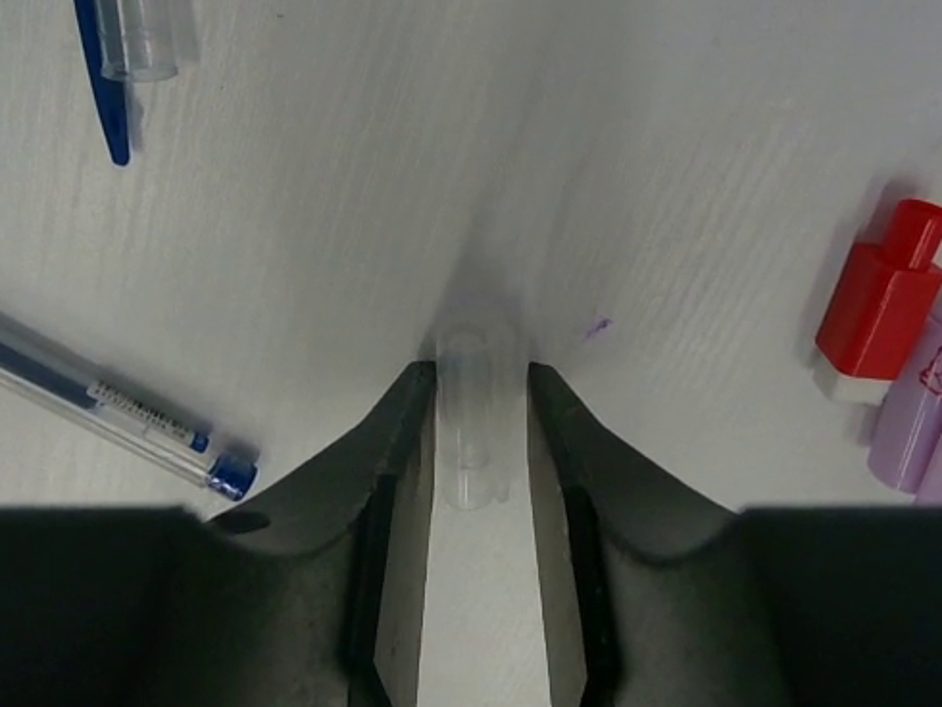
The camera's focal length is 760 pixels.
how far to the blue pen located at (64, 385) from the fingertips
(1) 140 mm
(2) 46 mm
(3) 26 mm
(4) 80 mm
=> 4
